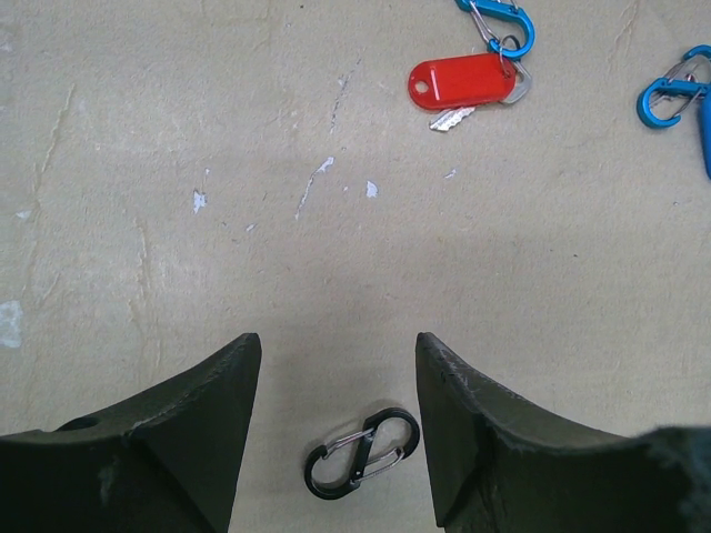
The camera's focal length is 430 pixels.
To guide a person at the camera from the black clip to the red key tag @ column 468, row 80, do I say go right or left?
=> Right
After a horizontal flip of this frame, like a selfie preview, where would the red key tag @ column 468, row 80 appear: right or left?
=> Left
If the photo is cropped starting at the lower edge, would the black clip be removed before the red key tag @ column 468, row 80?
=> Yes
